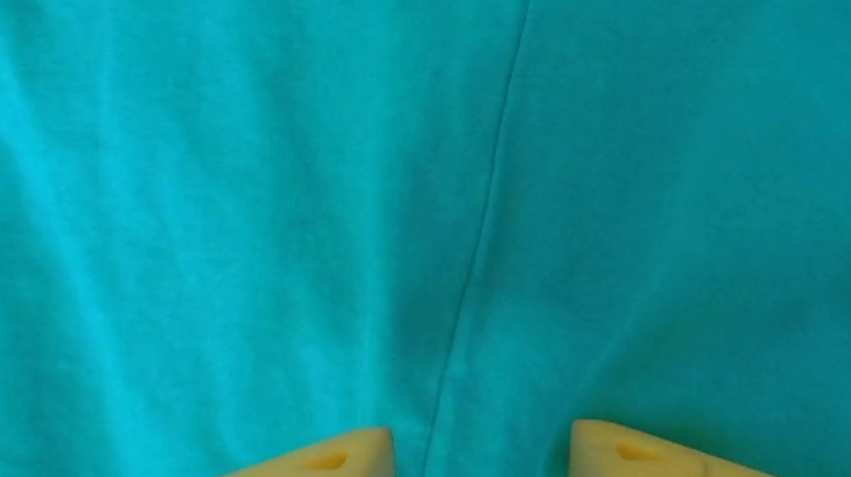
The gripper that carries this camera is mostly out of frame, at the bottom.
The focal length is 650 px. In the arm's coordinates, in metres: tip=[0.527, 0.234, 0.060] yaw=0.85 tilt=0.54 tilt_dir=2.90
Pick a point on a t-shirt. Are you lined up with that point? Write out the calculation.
T-shirt: at (465, 134)
Going straight down, the gripper lands at: (519, 409)
Offset right in the picture ≈ -0.009 m
Offset up in the picture ≈ 0.052 m
Picture right, in the arm's axes = (cos(yaw), sin(yaw)) = (cos(0.85), sin(0.85)) = (0.660, 0.751)
Picture up, in the arm's axes = (-sin(yaw), cos(yaw)) = (-0.751, 0.660)
Move = offset right * picture right + offset up * picture up = -0.009 * (0.660, 0.751) + 0.052 * (-0.751, 0.660) = (-0.045, 0.028) m
New position = tip + move = (0.527, 0.234) + (-0.045, 0.028) = (0.482, 0.262) m
Distance to move = sqrt((-0.045)^2 + 0.028^2) = 0.053 m
Lined up (within 0.02 m)? 0.053 >= 0.02, so no
